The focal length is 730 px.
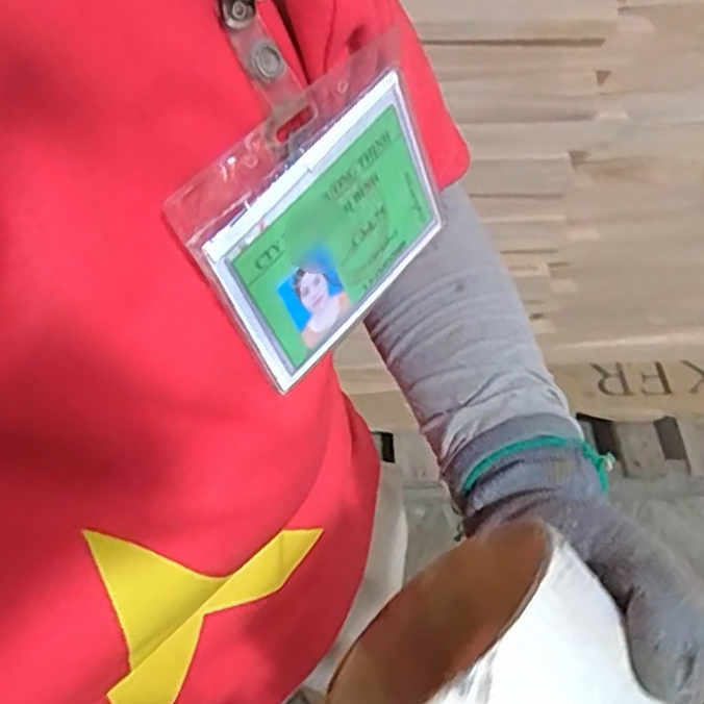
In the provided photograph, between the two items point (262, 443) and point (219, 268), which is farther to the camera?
point (262, 443)

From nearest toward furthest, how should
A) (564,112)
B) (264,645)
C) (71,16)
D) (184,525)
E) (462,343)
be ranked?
(71,16), (184,525), (462,343), (264,645), (564,112)

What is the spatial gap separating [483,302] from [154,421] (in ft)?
0.569

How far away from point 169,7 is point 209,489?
14.1 cm

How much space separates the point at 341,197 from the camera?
0.805 feet

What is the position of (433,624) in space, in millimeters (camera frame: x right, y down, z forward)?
(26, 86, 232)

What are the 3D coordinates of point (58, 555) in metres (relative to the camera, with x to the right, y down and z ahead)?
(-0.086, 0.060, 0.216)

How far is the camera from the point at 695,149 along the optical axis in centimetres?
103.8

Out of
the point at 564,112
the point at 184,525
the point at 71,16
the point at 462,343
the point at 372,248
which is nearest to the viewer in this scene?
the point at 71,16

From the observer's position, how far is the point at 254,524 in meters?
0.254

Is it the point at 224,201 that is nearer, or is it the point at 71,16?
the point at 71,16

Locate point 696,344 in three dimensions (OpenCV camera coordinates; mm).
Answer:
(655, -15, 1398)

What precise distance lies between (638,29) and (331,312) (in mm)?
752

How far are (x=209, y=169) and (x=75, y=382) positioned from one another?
0.232ft

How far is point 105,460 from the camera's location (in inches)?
8.45

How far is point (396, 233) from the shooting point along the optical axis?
270mm

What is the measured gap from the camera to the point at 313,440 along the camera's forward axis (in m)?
0.268

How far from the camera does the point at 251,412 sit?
239mm

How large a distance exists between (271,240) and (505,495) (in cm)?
13.2

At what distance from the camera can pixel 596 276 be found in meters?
1.215

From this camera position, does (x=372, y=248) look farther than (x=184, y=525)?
Yes

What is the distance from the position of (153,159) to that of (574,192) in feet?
3.013

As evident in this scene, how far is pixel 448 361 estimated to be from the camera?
12.83 inches
